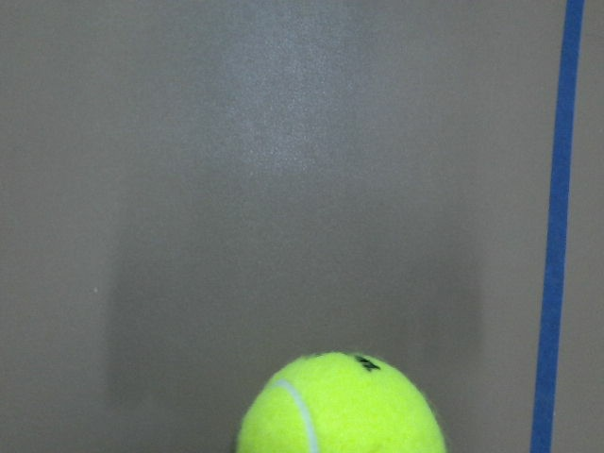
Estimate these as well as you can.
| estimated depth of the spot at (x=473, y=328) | 19.9 centimeters. |
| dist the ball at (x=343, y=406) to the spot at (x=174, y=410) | 8.3 centimeters. |
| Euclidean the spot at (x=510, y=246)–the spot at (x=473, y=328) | 4.3 centimeters. |
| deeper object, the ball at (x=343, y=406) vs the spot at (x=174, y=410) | The spot at (x=174, y=410). |
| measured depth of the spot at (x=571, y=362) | 20.4 centimeters. |
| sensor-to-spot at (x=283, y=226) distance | 19.4 centimeters. |
